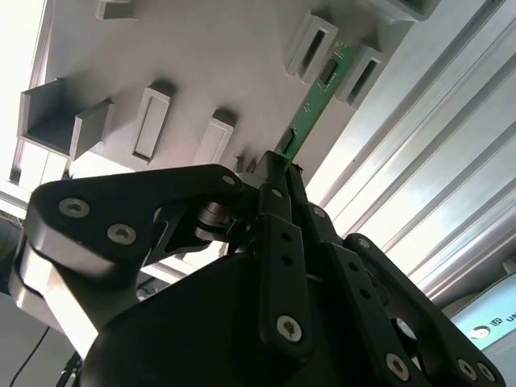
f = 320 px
| the visible green strip z distance from camera | 16 centimetres |
| the visible green strip long side | 6 centimetres |
